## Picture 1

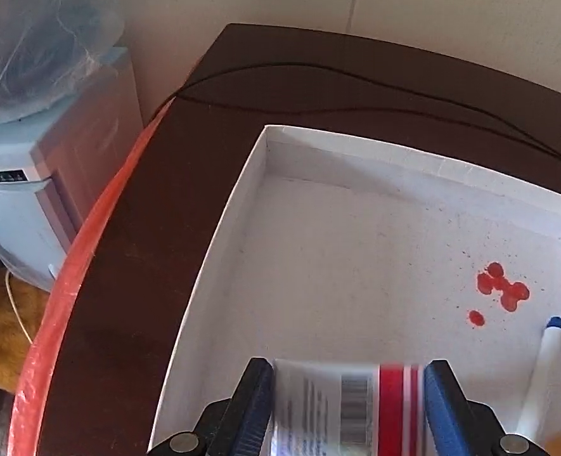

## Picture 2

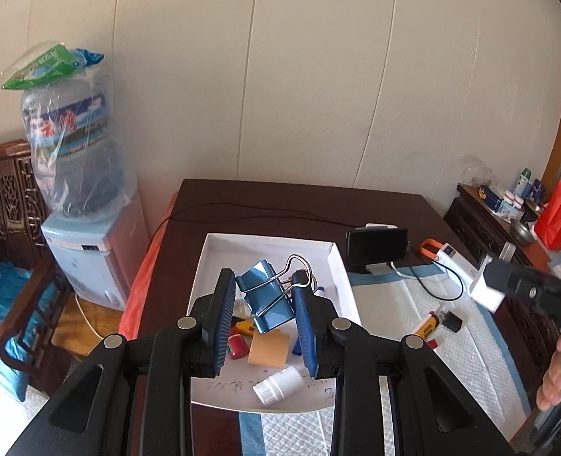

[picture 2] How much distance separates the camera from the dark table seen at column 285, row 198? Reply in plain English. Along the camera's viewing axis, the dark table seen at column 285, row 198 is 656 millimetres out.
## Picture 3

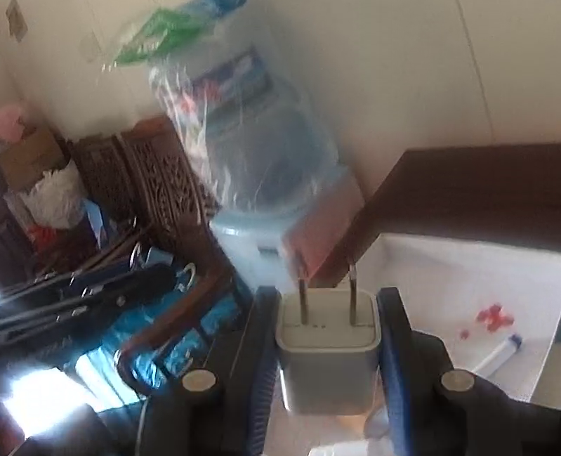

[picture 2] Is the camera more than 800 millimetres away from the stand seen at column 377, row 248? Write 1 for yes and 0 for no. 0
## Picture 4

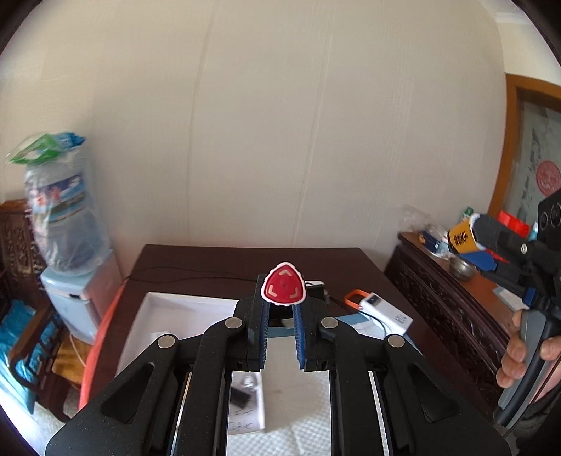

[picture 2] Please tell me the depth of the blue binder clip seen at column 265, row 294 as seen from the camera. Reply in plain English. The z-distance from the camera to the blue binder clip seen at column 265, row 294 is 121 millimetres.
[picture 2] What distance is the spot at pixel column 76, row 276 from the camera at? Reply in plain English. In camera coordinates, the spot at pixel column 76, row 276 has a depth of 555 millimetres.
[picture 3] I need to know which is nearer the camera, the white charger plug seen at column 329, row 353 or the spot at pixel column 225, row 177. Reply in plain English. When the white charger plug seen at column 329, row 353 and the spot at pixel column 225, row 177 are compared by distance to the camera, the closer is the white charger plug seen at column 329, row 353.
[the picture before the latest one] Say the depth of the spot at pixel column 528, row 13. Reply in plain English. The spot at pixel column 528, row 13 appears at a camera distance of 513 millimetres.
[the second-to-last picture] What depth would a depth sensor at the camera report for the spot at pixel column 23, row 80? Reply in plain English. Along the camera's viewing axis, the spot at pixel column 23, row 80 is 2111 millimetres out.
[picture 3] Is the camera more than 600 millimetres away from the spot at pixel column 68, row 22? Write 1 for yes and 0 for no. 1
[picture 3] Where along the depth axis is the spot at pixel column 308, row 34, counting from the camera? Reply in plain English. The range from the camera to the spot at pixel column 308, row 34 is 798 millimetres.
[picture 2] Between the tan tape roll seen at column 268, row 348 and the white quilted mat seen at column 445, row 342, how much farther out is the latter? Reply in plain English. Behind the tan tape roll seen at column 268, row 348, at a greater camera distance, sits the white quilted mat seen at column 445, row 342, by 71 millimetres.
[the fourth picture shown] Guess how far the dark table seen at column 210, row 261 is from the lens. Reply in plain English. The dark table seen at column 210, row 261 sits 650 millimetres from the camera.
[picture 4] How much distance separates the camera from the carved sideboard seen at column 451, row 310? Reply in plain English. The distance from the camera to the carved sideboard seen at column 451, row 310 comes out to 594 millimetres.
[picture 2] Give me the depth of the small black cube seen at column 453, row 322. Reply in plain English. The distance from the camera to the small black cube seen at column 453, row 322 comes out to 371 millimetres.
